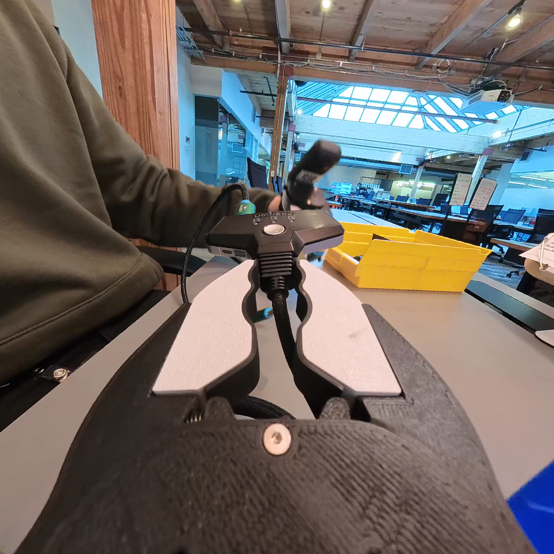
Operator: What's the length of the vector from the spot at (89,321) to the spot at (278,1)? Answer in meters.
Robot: 4.75 m
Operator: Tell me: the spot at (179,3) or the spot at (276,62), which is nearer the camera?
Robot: the spot at (179,3)
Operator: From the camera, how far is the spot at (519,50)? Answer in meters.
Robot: 3.57 m
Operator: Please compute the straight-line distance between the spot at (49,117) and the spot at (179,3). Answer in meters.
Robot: 5.34 m
